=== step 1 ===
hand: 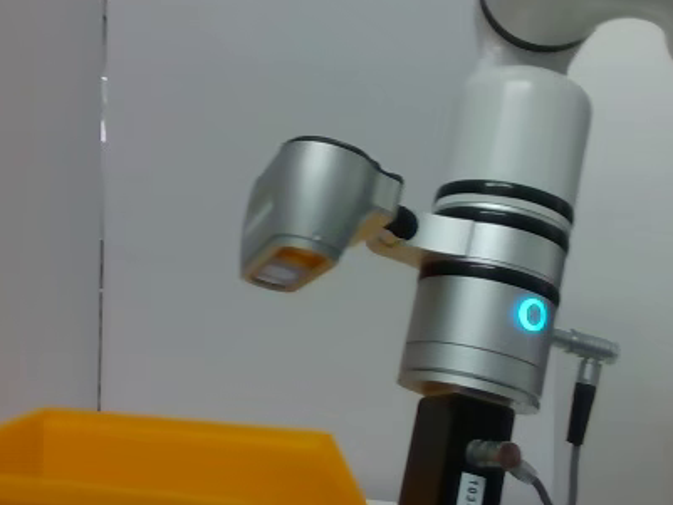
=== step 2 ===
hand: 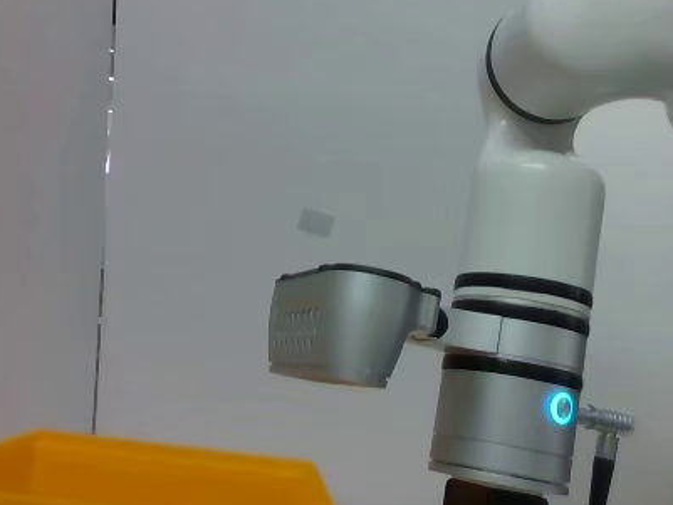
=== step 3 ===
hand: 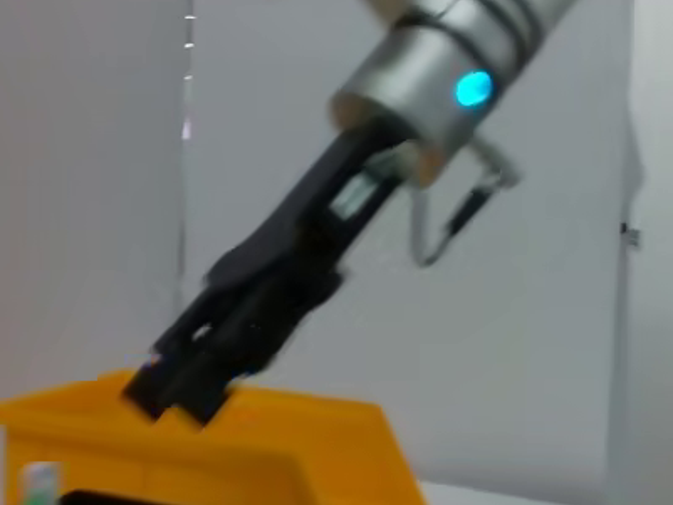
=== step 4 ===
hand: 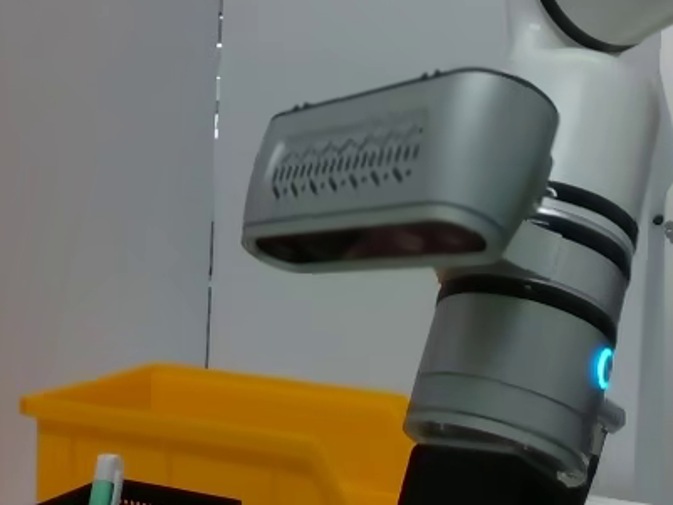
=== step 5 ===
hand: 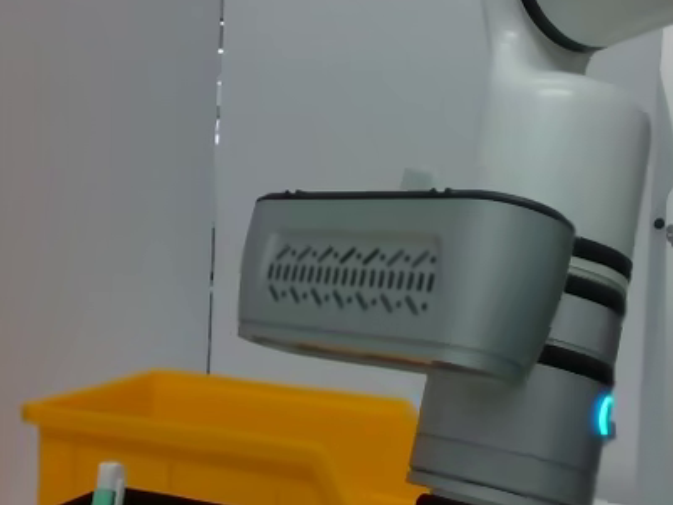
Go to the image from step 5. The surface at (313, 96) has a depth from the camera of 0.956 meters.
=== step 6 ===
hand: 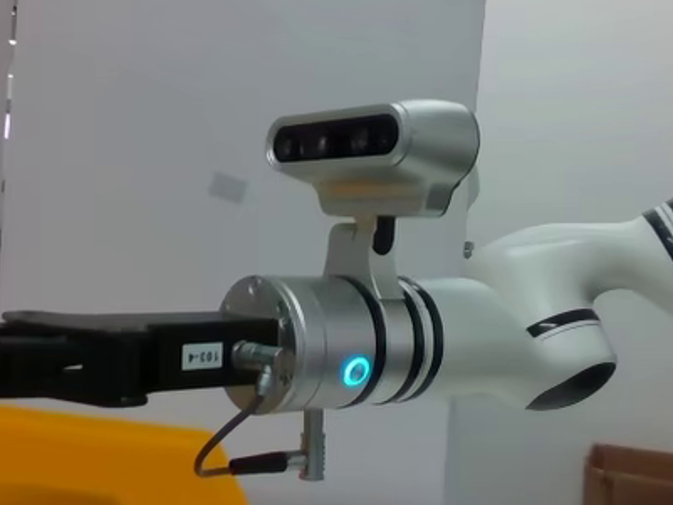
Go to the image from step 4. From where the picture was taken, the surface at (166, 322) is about 0.925 meters away.
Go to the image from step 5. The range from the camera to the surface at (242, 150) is 0.981 meters.
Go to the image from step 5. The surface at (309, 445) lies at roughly 0.502 meters from the camera.
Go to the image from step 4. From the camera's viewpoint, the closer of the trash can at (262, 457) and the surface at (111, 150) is the trash can at (262, 457).
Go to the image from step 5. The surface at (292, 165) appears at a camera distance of 0.966 meters.
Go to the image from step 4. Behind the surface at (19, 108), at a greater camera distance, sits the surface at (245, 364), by 0.268 meters.
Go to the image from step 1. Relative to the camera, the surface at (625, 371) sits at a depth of 2.654 meters.
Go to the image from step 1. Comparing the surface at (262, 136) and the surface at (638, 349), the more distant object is the surface at (638, 349).
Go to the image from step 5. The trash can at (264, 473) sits 0.514 meters from the camera.
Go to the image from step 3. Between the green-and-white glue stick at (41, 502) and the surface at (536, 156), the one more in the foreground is the green-and-white glue stick at (41, 502).
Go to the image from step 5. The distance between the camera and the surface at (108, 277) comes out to 0.831 meters.
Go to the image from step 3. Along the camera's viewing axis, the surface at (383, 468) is 0.609 meters out.
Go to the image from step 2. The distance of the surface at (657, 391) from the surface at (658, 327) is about 0.161 meters.
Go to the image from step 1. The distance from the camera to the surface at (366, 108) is 0.859 meters.
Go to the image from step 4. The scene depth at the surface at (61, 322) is 0.779 meters.
